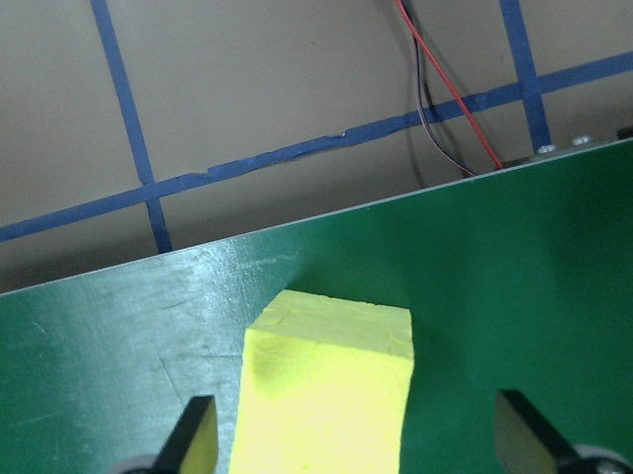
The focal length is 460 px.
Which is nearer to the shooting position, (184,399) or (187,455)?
(187,455)

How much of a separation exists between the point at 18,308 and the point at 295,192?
0.164m

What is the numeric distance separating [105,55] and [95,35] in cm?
1.5

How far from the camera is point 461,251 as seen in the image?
7.92 inches

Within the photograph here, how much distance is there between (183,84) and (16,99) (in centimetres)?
12.1

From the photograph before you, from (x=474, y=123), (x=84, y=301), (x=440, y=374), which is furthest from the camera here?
(x=474, y=123)

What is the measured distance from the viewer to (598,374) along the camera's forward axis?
0.197 m

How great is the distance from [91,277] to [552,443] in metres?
0.212

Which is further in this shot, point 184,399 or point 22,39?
point 22,39

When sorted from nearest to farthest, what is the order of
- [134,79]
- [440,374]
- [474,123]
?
[440,374] < [474,123] < [134,79]

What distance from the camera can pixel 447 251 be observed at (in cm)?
20.2

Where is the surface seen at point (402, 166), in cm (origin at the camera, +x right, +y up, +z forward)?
(4.8, 4.1, 26.9)

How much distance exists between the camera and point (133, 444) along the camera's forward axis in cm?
23.6

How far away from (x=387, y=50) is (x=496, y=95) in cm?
6.6

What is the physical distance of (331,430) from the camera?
0.161m

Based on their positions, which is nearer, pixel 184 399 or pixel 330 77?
pixel 184 399

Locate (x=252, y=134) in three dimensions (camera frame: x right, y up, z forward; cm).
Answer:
(-4.2, 6.3, 28.1)

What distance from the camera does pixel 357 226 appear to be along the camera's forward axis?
206 millimetres

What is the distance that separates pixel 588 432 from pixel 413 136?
0.171m

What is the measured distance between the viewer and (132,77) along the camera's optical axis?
289 mm

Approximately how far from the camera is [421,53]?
0.259 metres

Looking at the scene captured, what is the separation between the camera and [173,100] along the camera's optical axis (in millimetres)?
287

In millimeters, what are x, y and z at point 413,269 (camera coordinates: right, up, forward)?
(42, -15, 205)
